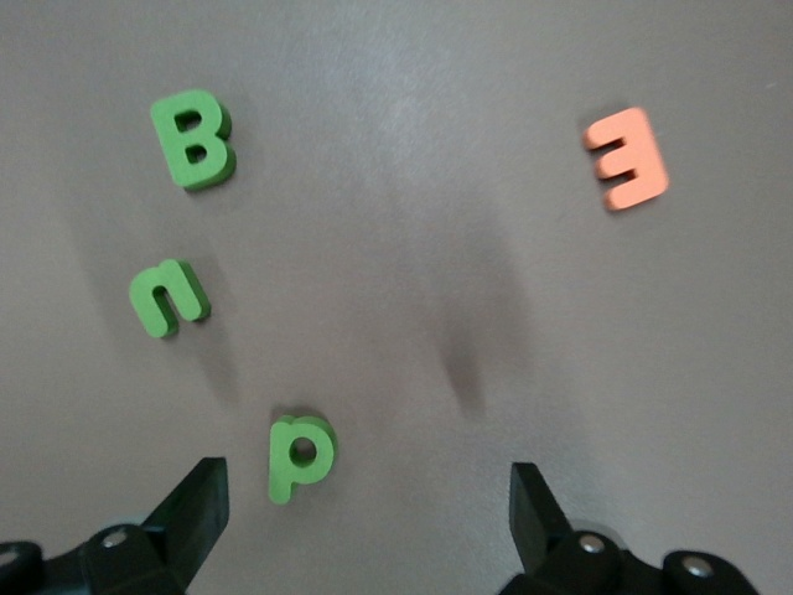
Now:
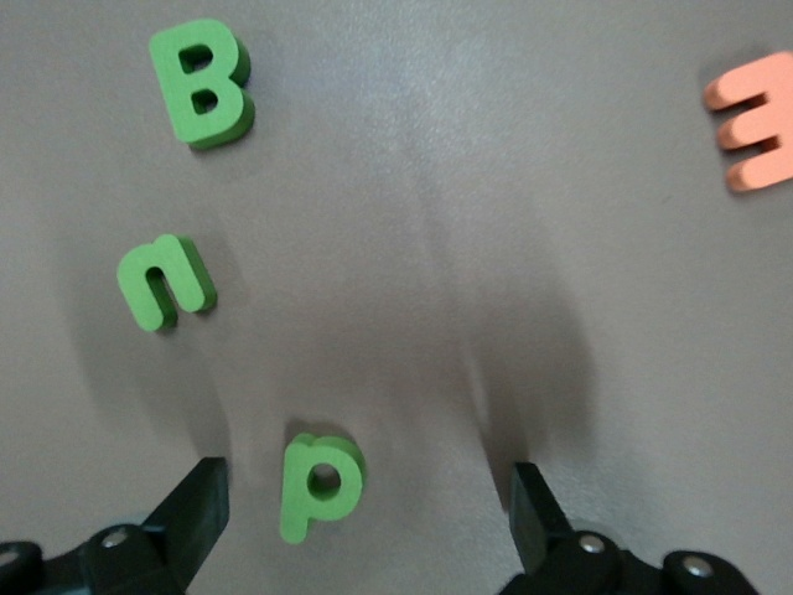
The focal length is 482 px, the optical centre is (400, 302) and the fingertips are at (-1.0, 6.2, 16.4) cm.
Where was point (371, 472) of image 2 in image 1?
[341, 442]
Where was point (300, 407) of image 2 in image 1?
[281, 394]
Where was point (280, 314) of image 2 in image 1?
[262, 319]
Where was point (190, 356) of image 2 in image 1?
[189, 356]
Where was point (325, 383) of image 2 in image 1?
[300, 374]
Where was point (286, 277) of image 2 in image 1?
[266, 289]
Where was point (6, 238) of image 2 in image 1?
[34, 266]
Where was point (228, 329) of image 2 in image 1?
[220, 333]
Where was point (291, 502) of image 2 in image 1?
[277, 470]
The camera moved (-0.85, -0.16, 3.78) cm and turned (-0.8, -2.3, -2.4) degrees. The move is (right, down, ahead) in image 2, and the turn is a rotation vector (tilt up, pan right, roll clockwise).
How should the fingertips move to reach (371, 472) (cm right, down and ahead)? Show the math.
In image 1: (341, 442)
Lens distortion: small
With the camera's turn undone = (341, 442) rotated by (0.8, 2.3, 2.4) degrees = (355, 432)
Shift in y = 432 − 472 = -40 px
Pixels from centre = 432 − 302 = 130 px
Depth = (focal length × move down − pixels from centre × move ahead) / shift = (482 × (-0.16) − 130 × 3.78) / (-40) = (-77.12 − 491.4) / (-40) = -568.52 / (-40) = 14.2 cm
Right of the camera = (x − centre x) × depth / focal length = (371 − 400) × 14.2 / 482 = -0.9 cm
Down from the camera = (y − centre y) × depth / focal length = (472 − 302) × 14.2 / 482 = 5.0 cm
Offset = (right, down, depth) − fingertips = (-0.9, 5.0, 14.2) − (-1.0, 6.2, 16.4) = (0.1, -1.2, -2.2) cm
Would the fingertips close on that exact spot? maybe
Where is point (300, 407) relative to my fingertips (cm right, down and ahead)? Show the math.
In image 1: (281, 394)
Lens distortion: small
With the camera's turn undone = (281, 394) rotated by (0.8, 2.3, 2.4) degrees = (298, 382)
Shift in y = 382 − 407 = -25 px
Pixels from centre = 382 − 302 = 80 px
Depth = (focal length × move down − pixels from centre × move ahead) / shift = (482 × (-0.16) − 80 × 3.78) / (-25) = (-77.12 − 302.4) / (-25) = -379.52 / (-25) = 15.2 cm
Right of the camera = (x − centre x) × depth / focal length = (300 − 400) × 15.2 / 482 = -3.2 cm
Down from the camera = (y − centre y) × depth / focal length = (407 − 302) × 15.2 / 482 = 3.3 cm
Offset = (right, down, depth) − fingertips = (-3.2, 3.3, 15.2) − (-1.0, 6.2, 16.4) = (-2.2, -2.9, -1.2) cm
Would the fingertips close on that exact spot? no
